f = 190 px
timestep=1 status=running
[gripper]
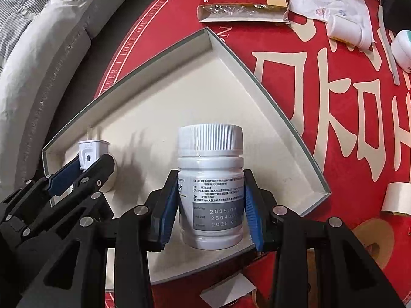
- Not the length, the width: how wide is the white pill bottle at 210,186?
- 3.5 centimeters
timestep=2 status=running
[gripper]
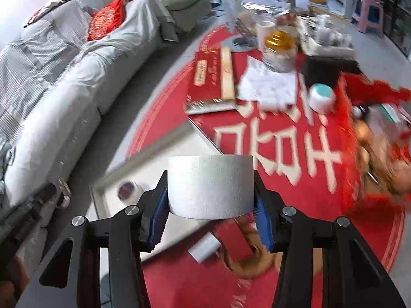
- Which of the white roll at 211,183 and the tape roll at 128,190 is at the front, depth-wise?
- the white roll
